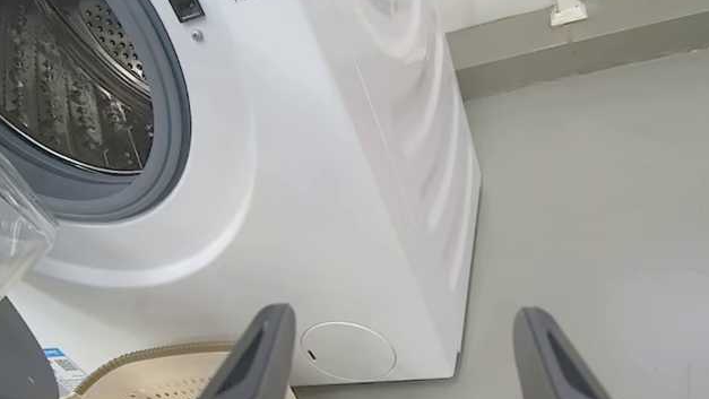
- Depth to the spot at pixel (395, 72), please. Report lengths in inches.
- ~21.1 in
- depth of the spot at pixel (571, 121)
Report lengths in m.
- ~0.935 m
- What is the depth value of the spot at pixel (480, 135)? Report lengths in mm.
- ~1018 mm
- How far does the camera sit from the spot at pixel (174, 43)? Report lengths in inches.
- ~17.3 in
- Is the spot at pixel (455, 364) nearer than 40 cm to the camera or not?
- No
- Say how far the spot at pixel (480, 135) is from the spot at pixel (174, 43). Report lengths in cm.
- ~68.7 cm
